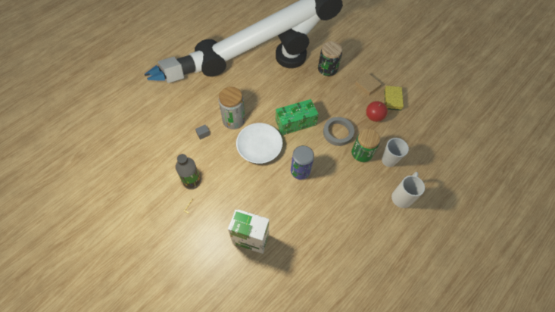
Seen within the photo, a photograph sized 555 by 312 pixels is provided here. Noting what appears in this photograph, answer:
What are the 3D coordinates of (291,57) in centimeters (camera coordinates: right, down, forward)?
(5.5, -37.7, 141.5)

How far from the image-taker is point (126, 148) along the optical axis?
125.8cm

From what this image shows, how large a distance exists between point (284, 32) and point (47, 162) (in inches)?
36.87

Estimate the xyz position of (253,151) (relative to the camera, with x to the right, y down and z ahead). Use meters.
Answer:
(-0.083, -0.014, 1.260)

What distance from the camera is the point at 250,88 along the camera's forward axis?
138.8cm

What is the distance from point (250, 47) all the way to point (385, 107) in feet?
1.703

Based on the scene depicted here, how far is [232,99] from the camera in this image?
1180mm

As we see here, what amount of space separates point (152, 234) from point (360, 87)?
89.3 cm

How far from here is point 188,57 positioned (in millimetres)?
1287

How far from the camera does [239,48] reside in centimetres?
130.0

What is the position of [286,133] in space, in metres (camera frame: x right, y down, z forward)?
(0.031, -0.078, 1.294)

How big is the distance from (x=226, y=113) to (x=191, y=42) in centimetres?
46.7

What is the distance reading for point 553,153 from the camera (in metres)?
1.293

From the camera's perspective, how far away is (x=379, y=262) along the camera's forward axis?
1108 mm

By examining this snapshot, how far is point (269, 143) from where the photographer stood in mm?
1276

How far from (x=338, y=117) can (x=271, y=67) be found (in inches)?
13.51

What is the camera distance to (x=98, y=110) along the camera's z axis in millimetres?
1324

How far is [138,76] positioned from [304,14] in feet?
2.205
